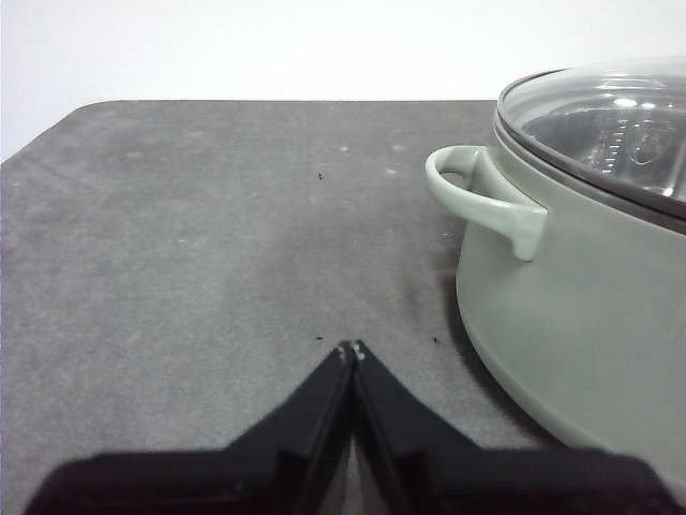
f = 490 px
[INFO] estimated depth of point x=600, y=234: 178 millimeters
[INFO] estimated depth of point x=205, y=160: 538 millimeters
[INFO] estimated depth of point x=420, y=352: 297 millimeters
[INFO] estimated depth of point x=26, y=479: 225 millimeters
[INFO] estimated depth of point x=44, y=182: 483 millimeters
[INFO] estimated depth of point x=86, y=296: 335 millimeters
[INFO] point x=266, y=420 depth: 89 millimeters
